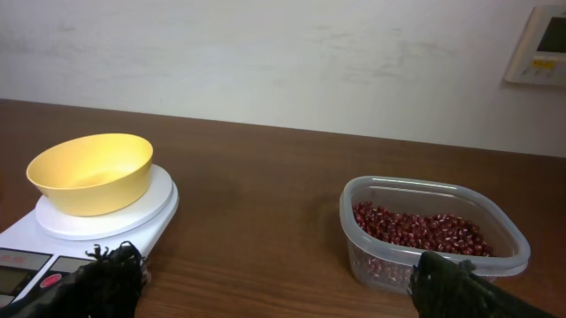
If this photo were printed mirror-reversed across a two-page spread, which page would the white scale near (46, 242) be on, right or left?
right
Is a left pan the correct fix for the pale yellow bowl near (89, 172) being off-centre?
yes
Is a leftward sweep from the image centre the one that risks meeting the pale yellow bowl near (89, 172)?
yes
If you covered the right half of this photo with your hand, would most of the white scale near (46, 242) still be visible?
yes
